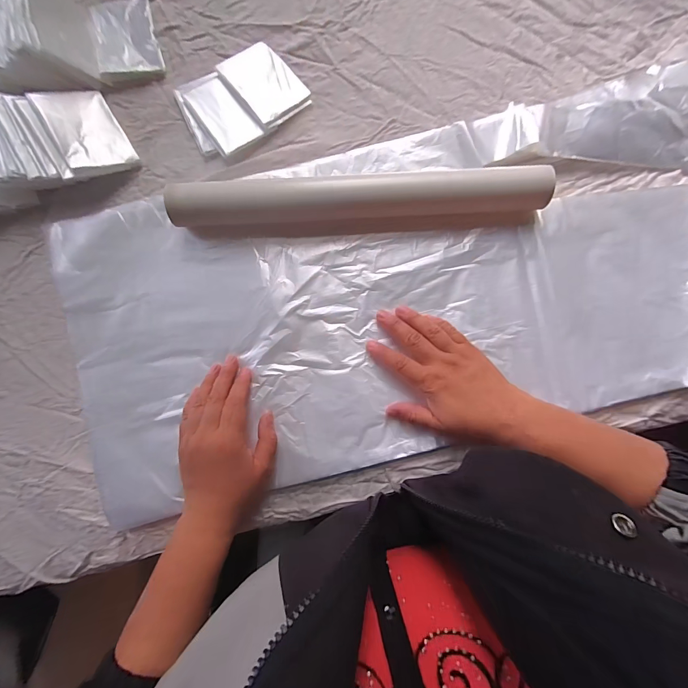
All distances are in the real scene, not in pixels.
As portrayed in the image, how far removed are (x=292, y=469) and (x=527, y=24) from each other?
21.01 inches

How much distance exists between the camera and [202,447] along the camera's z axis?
305mm

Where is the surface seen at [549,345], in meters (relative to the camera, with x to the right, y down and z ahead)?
(0.205, 0.003, 0.342)

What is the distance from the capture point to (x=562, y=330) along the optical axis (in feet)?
1.126

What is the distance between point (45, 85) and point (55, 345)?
26.2 centimetres

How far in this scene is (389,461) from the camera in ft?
1.093

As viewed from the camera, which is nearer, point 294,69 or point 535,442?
point 535,442

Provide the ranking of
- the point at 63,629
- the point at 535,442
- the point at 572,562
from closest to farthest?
the point at 572,562
the point at 535,442
the point at 63,629

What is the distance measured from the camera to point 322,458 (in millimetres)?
336

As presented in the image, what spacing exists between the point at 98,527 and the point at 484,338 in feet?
1.404

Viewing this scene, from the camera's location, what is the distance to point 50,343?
362 millimetres

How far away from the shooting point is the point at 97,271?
1.156 feet

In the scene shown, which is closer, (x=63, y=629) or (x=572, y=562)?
(x=572, y=562)

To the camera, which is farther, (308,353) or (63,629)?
(63,629)

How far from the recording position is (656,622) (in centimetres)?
12.8

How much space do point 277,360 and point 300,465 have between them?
4.15 inches

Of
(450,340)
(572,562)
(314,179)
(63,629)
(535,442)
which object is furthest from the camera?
(63,629)

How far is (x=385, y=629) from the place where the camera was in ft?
0.673

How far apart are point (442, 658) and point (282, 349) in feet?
0.855

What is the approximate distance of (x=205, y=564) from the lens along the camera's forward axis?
0.286m

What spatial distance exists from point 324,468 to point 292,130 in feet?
1.170

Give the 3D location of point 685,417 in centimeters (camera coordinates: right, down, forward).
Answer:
(34.3, 7.4, 34.3)

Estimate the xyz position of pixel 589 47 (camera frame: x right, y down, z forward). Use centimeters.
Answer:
(26.5, -31.8, 37.7)
